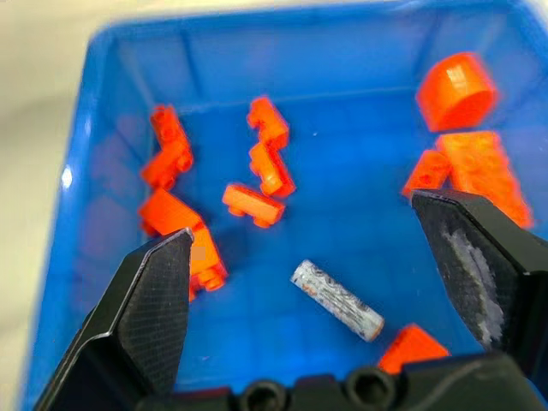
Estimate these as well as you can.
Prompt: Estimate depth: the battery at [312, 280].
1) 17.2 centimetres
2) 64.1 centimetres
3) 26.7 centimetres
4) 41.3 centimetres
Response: 1

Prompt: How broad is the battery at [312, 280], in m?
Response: 0.013 metres

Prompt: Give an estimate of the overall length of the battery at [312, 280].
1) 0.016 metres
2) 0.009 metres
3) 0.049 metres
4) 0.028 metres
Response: 3

